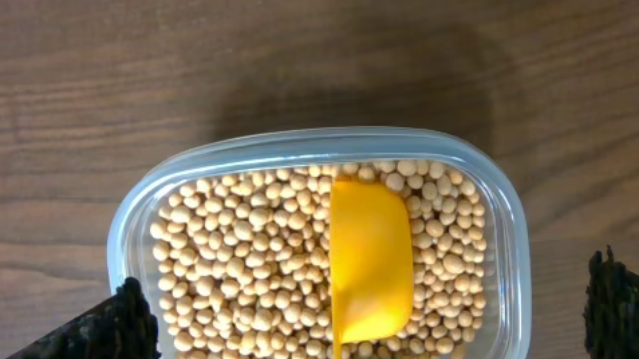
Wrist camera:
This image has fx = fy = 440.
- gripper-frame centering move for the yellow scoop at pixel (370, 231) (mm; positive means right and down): [5, 23]
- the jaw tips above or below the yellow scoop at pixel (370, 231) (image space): below
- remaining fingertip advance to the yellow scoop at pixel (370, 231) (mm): 68
